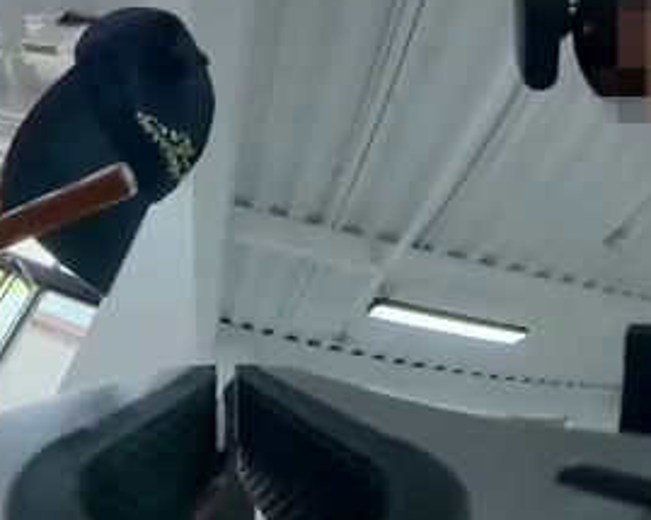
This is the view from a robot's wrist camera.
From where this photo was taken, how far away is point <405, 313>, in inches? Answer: 103.7 inches
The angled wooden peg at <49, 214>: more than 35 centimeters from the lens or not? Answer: No
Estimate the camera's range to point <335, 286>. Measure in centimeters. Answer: 317.0 centimeters
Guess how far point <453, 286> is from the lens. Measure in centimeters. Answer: 277.7 centimeters
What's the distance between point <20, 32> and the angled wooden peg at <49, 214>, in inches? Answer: 246.7 inches
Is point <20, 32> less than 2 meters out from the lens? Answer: No
